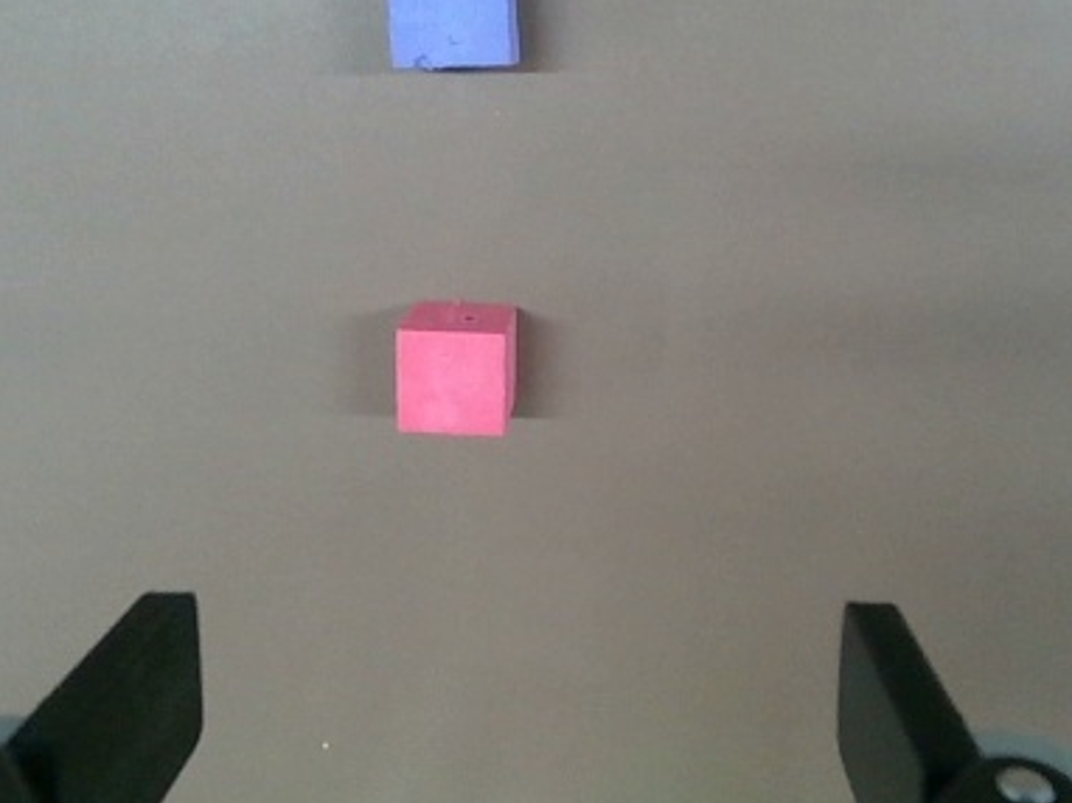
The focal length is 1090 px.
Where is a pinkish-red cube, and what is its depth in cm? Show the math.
Position in the image: (453, 372)
Endpoints: (457, 301), (457, 436)
Apparent size = 436 − 301 = 135 px
Physical size ≈ 7.7 cm
Distance = focal length × physical size ÷ apparent size = 1090 × 7.7 ÷ 135 = 62.2 cm
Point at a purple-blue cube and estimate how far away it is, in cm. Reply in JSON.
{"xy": [450, 9], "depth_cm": 55.6}
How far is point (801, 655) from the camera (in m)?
0.687
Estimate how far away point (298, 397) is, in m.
0.662
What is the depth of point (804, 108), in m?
0.619
